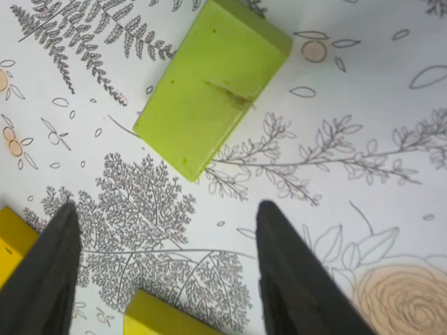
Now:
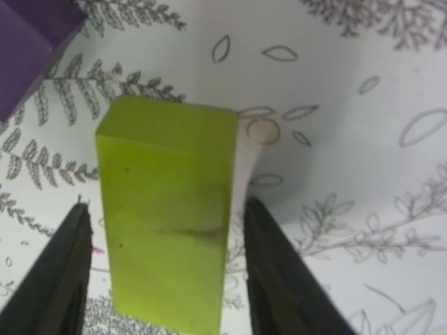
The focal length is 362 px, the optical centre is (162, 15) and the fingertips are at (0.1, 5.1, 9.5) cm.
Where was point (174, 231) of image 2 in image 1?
[216, 87]
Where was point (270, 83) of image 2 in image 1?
[332, 15]
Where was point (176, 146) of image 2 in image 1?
[255, 30]
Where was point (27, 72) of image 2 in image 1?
out of view
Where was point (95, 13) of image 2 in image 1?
out of view
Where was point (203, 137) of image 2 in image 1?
[275, 34]
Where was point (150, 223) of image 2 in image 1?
[203, 73]
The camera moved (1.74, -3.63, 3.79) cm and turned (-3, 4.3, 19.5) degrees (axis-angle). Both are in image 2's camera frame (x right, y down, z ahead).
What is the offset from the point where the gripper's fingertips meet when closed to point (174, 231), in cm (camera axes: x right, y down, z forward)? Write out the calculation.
Match in image 1: (216, 87)
Lens distortion: small
Without the rotation = (216, 87) rotated by (3, -4.3, -19.5) degrees = (206, 50)
Parallax in y = 50 - 231 = -181 px
Pixels from centre = 50 - 15 = 35 px
Depth = (focal length * move down - pixels from centre * move ahead) / parallax = (362 * (-3.63) - 35 * 3.79) / (-181) = (-1314.06 - 132.65) / (-181) = -1446.71 / (-181) = 8.0 cm
Right of the camera ≈ 0.3 cm
Down from the camera ≈ 4.4 cm
Offset = (right, down, depth) - fingertips = (0.3, 4.4, 8.0) - (0.1, 5.1, 9.5) = (0.2, -0.7, -1.5) cm
Is that point where the fingertips would close? maybe
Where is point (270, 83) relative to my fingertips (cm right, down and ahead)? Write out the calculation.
Match in image 1: (332, 15)
Lens distortion: small
Without the rotation = (332, 15) rotated by (3, -4.3, -19.5) degrees = (289, -54)
Parallax in y = -54 - 83 = -137 px
Pixels from centre = -54 - 15 = -69 px
Depth = (focal length * move down - pixels from centre * move ahead) / parallax = (362 * (-3.63) - (-69) * 3.79) / (-137) = (-1314.06 - (-261.51)) / (-137) = -1052.55 / (-137) = 7.7 cm
Right of the camera = (x - centre x) * depth / focal length = (270 - 162) * 7.7 / 362 = 2.3 cm
Down from the camera = (y - centre y) * depth / focal length = (83 - 15) * 7.7 / 362 = 1.4 cm
Offset = (right, down, depth) - fingertips = (2.3, 1.4, 7.7) - (0.1, 5.1, 9.5) = (2.2, -3.7, -1.8) cm
Is that point where the fingertips would close? no
